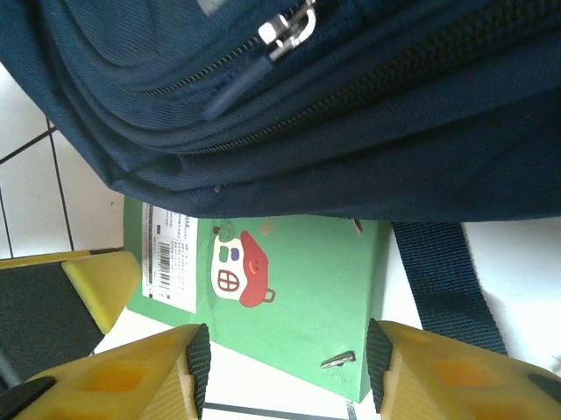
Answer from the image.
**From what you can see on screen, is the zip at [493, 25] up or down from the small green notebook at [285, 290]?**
up

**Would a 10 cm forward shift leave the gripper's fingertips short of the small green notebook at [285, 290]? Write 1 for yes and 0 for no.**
0

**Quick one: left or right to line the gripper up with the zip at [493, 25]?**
right

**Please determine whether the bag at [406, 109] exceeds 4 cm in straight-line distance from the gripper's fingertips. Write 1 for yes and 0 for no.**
1

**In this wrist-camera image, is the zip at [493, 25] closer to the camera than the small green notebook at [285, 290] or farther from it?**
closer

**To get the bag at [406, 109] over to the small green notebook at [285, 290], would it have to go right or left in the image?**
left

